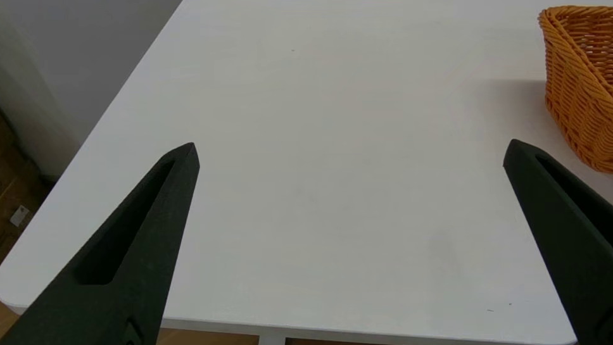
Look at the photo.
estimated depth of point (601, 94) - 30.6 cm.
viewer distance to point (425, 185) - 35.8 cm.
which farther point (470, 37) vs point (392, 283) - Point (470, 37).
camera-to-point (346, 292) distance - 28.9 cm.
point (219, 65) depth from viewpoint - 48.3 cm.
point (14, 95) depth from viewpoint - 102.6 cm.
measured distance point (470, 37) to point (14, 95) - 105.2 cm.
